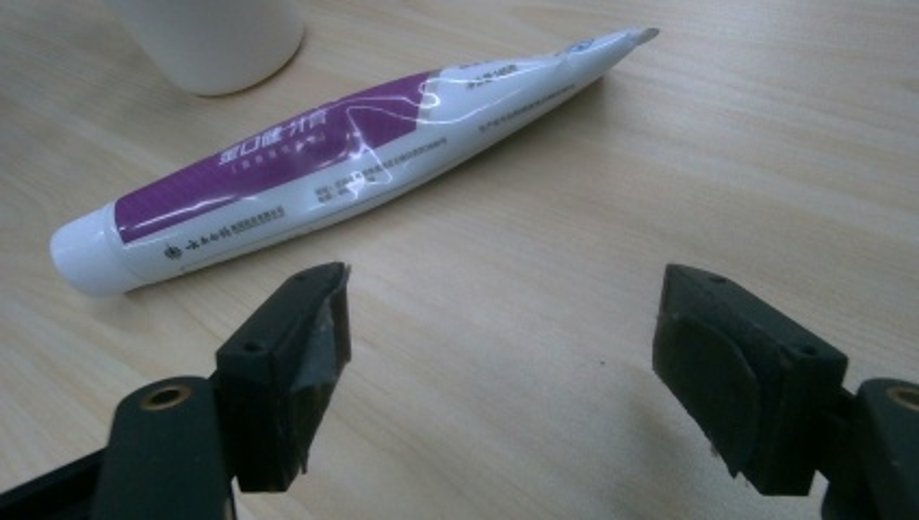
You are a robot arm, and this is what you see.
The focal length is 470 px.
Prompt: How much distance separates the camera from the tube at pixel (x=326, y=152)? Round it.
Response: 15 cm.

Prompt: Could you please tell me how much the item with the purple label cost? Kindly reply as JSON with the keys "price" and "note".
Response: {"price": null, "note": "The photo doesn't show what it cost, so I can't tell."}

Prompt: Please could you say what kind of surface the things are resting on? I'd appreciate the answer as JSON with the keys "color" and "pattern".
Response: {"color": "light beige", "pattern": "wood grain"}

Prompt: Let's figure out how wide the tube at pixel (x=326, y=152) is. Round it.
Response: 4 cm.

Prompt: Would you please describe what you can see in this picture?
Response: A white and purple tube with a white cap and Chinese writing lies diagonally across a pale wood-grain surface. The base of a white, rounded object is partly visible at the top left. Two dark gripper fingers reach in from the lower left and lower right, with nothing between them.

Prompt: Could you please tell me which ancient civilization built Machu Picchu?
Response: The Inca

